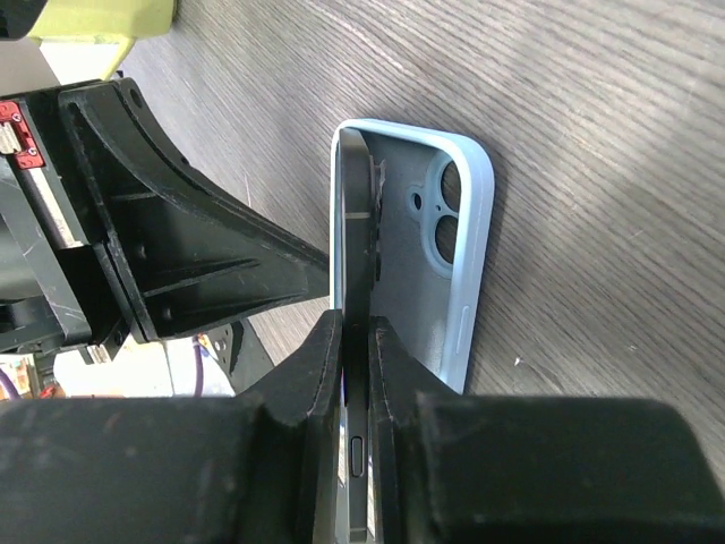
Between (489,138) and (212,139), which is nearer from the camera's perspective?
(489,138)

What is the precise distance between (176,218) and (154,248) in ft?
0.054

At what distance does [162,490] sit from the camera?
3.0 centimetres

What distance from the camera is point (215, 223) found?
17.3 centimetres

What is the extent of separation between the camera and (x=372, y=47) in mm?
156

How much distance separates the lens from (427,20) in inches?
5.28

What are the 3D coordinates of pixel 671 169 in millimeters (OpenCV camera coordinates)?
(64, -21, 92)

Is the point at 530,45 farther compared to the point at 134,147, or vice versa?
the point at 134,147

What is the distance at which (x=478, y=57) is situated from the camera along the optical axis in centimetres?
12.3

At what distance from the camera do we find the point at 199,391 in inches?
16.46

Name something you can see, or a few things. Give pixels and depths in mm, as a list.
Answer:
- black phone [354,227]: 109 mm
- light-blue phone case [436,283]: 157 mm

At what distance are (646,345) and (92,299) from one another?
0.180 m

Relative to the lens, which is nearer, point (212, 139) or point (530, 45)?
point (530, 45)

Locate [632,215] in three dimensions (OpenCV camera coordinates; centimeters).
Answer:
(6.1, -1.3, 10.0)

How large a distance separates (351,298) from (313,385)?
0.122 ft

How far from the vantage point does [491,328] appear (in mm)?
143

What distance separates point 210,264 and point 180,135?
224 millimetres

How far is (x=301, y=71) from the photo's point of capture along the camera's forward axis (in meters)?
0.196
